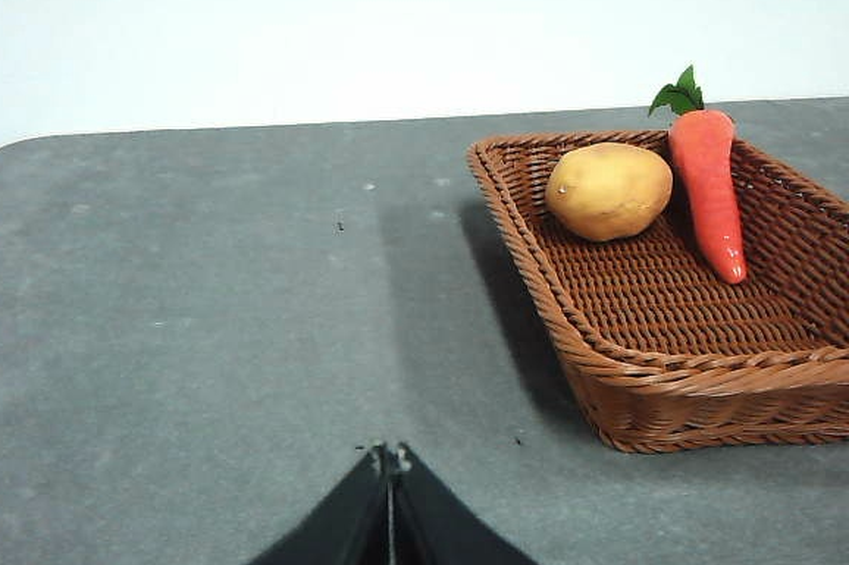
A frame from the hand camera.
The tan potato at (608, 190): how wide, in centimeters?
7.7 centimeters
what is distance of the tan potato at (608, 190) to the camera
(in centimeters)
40.6 centimeters
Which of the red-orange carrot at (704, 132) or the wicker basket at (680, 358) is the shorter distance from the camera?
The wicker basket
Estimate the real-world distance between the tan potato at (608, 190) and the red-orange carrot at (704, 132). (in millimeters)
93 millimeters
